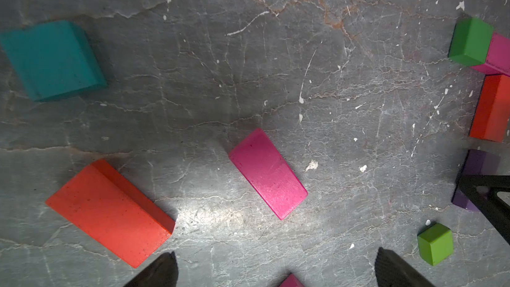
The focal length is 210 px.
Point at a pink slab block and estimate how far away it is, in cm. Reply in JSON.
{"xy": [255, 156], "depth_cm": 14.2}
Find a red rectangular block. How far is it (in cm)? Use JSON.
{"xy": [100, 201], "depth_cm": 11.9}
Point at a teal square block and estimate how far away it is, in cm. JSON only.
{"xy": [48, 51], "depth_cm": 10.2}
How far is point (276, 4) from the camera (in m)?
0.14
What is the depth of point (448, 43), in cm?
19.4
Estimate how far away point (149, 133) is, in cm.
13.3
